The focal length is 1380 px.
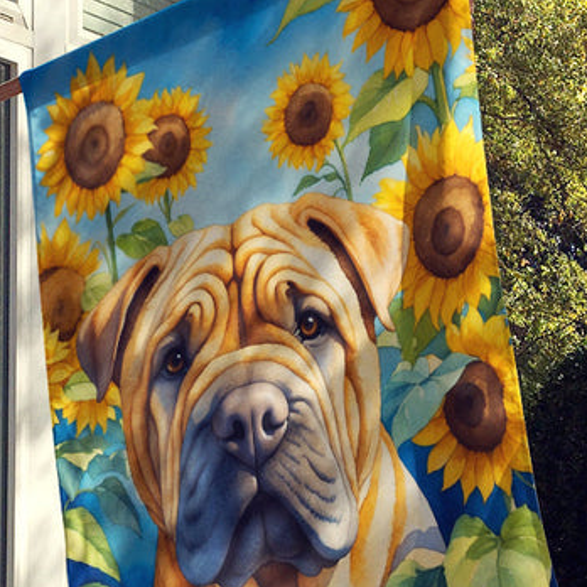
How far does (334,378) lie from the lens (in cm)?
250

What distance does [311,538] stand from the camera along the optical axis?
2468 millimetres

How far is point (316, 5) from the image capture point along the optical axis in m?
2.59

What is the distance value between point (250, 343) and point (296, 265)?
0.17 metres

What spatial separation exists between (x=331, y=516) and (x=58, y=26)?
199 centimetres

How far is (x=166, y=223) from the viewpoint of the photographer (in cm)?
270

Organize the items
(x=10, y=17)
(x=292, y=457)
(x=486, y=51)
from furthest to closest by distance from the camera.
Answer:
(x=486, y=51), (x=10, y=17), (x=292, y=457)

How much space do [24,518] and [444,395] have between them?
161 centimetres

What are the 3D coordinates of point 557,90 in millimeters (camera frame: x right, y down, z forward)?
(1979, -1523, 10489)

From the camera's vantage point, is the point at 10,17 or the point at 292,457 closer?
the point at 292,457

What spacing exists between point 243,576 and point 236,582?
0.07ft

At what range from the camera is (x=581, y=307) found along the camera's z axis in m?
10.7

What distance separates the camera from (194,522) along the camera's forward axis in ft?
8.37

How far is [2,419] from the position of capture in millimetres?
3644

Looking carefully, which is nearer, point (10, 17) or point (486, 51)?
point (10, 17)

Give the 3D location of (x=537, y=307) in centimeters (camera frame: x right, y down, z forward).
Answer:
(185, 11, 1058)

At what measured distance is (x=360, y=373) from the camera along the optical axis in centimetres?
249

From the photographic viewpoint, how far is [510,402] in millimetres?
2400

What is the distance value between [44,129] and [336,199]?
646mm

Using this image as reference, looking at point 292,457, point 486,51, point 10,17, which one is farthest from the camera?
point 486,51

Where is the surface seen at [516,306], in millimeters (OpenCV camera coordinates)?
(1687, 98, 10501)

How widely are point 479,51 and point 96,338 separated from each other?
815 centimetres
